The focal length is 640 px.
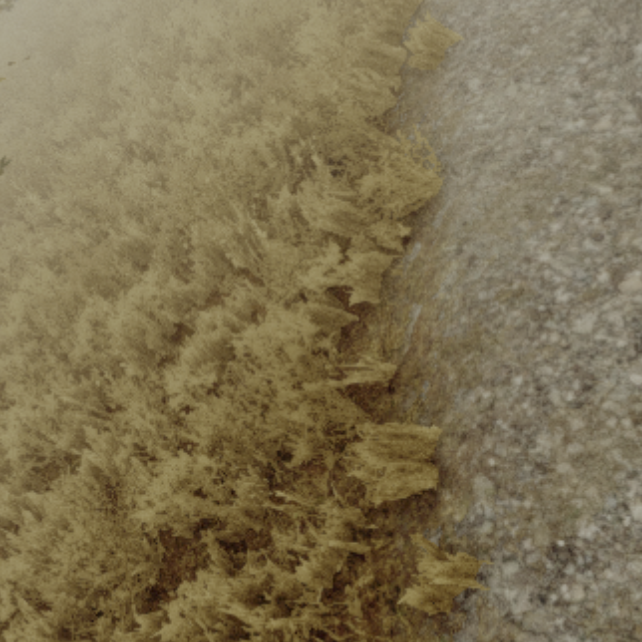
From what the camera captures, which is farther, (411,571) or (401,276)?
(401,276)

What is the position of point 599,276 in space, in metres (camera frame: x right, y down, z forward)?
(1.17, -0.19, 2.81)

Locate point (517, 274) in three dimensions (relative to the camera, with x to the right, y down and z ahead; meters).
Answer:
(0.89, -0.22, 3.01)

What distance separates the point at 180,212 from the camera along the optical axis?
14.3ft

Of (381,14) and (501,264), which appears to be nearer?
(501,264)

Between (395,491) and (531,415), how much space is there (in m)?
0.65

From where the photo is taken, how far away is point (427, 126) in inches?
162

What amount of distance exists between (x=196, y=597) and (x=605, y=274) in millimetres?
2349

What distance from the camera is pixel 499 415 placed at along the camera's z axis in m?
2.69

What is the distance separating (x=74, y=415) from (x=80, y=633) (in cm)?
146

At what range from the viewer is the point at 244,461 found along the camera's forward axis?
3.57 m

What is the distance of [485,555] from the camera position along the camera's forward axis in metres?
2.45

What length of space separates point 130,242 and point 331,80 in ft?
6.96

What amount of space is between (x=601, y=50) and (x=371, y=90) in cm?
156

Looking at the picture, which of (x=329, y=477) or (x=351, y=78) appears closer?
(x=329, y=477)

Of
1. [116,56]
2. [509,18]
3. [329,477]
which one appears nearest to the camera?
[329,477]

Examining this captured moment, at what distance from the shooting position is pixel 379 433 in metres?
2.89

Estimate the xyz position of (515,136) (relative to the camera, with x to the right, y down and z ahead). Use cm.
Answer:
(103, -99, 351)

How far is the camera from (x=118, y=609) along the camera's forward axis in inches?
125

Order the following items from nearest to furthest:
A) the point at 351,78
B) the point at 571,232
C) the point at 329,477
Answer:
1. the point at 571,232
2. the point at 329,477
3. the point at 351,78

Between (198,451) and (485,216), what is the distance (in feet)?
6.23

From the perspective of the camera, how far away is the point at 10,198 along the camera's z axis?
22.0 feet

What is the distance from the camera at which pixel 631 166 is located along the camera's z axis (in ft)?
10.0
